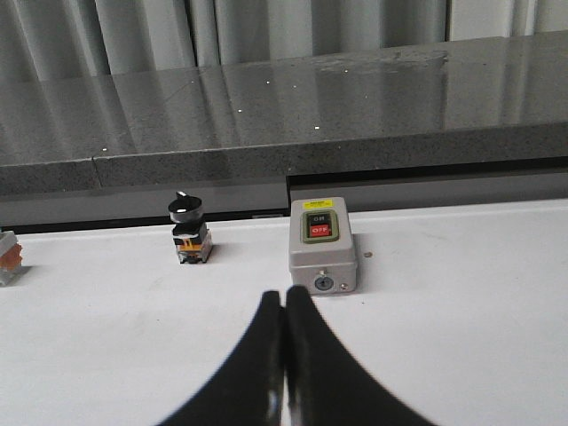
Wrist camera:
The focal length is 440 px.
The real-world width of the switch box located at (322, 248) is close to 0.055 metres.
